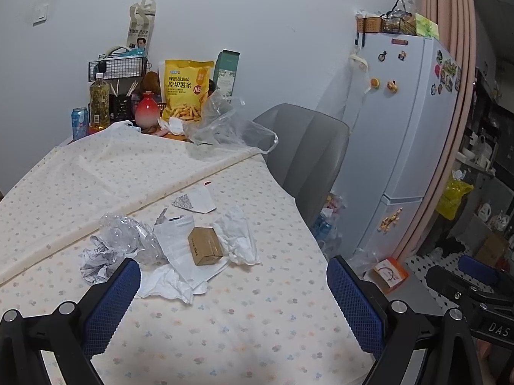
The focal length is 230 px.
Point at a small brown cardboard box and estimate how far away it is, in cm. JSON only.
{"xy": [206, 246], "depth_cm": 30.1}
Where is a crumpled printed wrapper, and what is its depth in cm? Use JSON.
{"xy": [95, 262], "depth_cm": 23.3}
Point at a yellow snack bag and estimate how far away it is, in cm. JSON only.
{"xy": [187, 89], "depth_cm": 84.8}
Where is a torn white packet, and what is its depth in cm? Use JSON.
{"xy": [196, 199], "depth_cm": 43.0}
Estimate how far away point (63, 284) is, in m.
0.240
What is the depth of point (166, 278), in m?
0.270
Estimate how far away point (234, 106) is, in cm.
56.2
